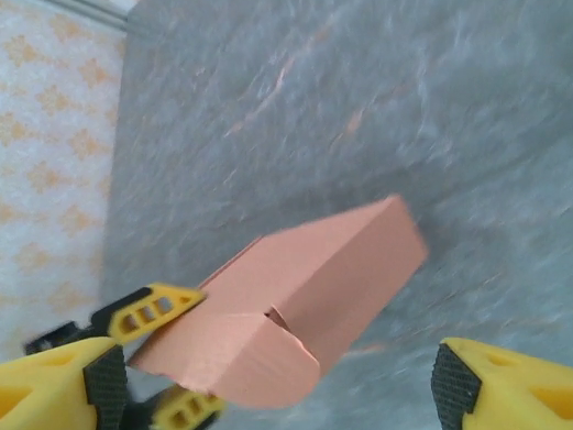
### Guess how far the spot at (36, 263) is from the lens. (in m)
0.726 metres

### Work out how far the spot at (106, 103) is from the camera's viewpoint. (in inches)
32.1 inches

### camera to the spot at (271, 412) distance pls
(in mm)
375 millimetres

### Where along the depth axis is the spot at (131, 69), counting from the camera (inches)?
28.7 inches

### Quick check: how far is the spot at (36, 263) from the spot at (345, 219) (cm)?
66.9 centimetres

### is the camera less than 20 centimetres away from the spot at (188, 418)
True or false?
false

